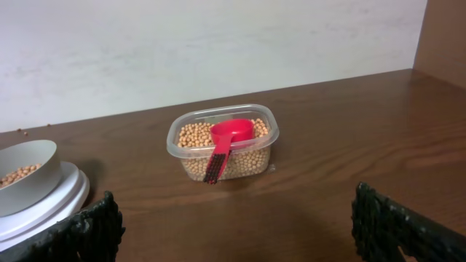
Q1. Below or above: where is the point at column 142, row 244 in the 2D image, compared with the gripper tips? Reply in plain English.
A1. In the 2D image, the point at column 142, row 244 is below the gripper tips.

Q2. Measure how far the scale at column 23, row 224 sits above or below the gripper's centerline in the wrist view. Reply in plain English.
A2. In the tool frame, the up-or-down offset from the tool line to the scale at column 23, row 224 is 15.0cm down.

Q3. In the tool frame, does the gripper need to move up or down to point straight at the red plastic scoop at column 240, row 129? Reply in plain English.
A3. For pointing at the red plastic scoop at column 240, row 129, the required vertical shift in the end effector's frame is down.

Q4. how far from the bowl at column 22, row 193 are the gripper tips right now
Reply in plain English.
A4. Measured at the fingertips, my distance to the bowl at column 22, row 193 is 31.5cm.

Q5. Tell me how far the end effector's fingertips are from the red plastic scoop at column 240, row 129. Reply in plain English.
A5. The red plastic scoop at column 240, row 129 sits 26.3cm from the gripper's fingertips.

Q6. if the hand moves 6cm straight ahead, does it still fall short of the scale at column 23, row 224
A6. Yes

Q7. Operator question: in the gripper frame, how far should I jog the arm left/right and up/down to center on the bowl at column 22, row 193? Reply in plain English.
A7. The sideways and vertical offset from the gripper's axis to the bowl at column 22, row 193 is 25.2cm left and 11.6cm down.

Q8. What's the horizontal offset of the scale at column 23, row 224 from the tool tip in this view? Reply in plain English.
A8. The horizontal offset in the image from the tool tip to the scale at column 23, row 224 is 25.0cm left.

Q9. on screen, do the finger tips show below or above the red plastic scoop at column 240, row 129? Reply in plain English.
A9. In the frame, the finger tips are below the red plastic scoop at column 240, row 129.

